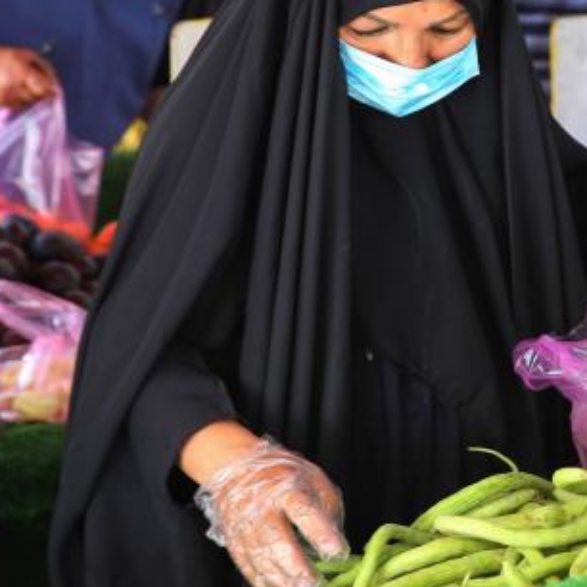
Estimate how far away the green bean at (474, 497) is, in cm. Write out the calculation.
Opposite edges: (415, 520), (551, 489)
Actual size ~ 13.4 cm
Apparent size = sqrt((551 - 415)**2 + (520 - 489)**2) = 139 px
Focal length ~ 1930 px
Distance from the camera = focal length * actual size / apparent size = 1930 * 13.4 / 139 = 186.1 cm
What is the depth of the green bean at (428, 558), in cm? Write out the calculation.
Opposite edges: (379, 572), (487, 542)
Actual size ~ 10.2 cm
Apparent size = sqrt((487 - 379)**2 + (572 - 542)**2) = 112 px
Distance from the camera = focal length * actual size / apparent size = 1930 * 10.2 / 112 = 175.8 cm
